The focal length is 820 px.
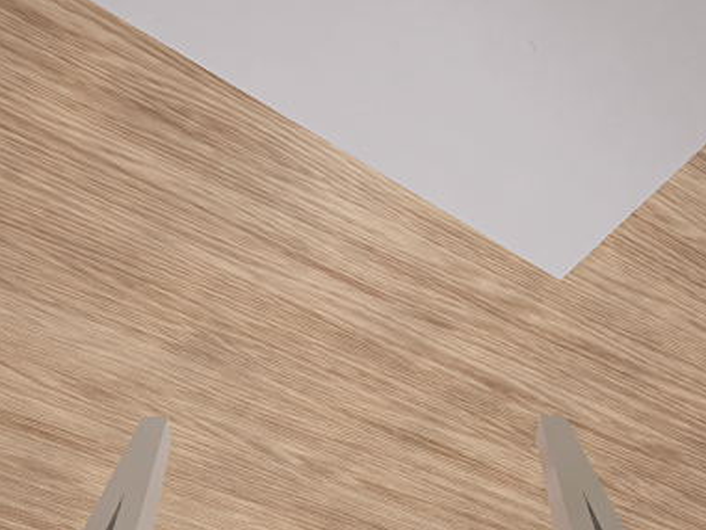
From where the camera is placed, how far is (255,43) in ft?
1.329

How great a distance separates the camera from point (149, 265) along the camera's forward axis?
19.29 inches

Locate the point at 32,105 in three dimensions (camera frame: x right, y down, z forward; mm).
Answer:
(-166, -83, 425)

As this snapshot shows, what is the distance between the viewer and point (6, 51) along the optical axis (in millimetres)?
407

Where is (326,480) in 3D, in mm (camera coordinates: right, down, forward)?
(-20, 159, 615)

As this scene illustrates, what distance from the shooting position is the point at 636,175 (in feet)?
1.489

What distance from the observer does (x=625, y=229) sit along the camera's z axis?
477mm

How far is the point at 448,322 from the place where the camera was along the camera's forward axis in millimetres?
520

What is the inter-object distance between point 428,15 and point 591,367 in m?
0.268

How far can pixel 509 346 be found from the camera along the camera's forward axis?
0.533 meters

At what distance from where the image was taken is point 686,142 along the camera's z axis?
44.1 cm

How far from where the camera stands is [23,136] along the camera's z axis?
43.7cm

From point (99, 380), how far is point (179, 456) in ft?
0.292

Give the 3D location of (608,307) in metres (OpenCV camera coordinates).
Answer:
(0.159, 0.026, 0.513)
